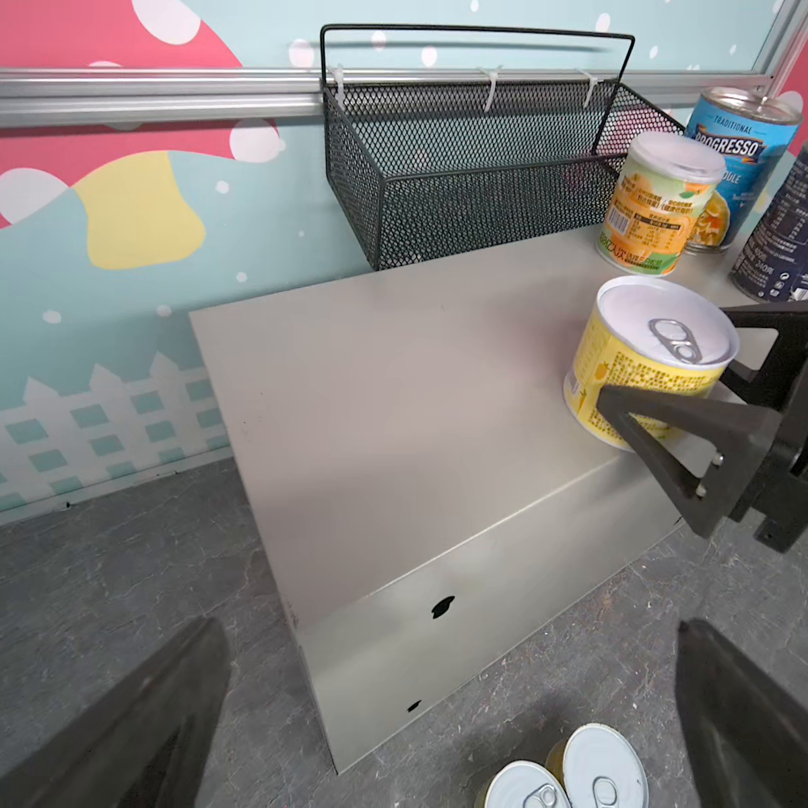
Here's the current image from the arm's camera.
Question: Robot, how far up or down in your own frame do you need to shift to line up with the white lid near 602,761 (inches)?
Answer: down: 14.5

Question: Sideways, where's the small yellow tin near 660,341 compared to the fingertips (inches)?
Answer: right: 4.3

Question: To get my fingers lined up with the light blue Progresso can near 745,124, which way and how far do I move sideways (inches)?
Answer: right: 9.8

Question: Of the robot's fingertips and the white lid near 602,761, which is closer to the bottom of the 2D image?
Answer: the white lid near 602,761

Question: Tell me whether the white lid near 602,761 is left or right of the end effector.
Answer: right

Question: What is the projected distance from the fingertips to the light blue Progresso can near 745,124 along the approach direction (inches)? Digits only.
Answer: 14.0

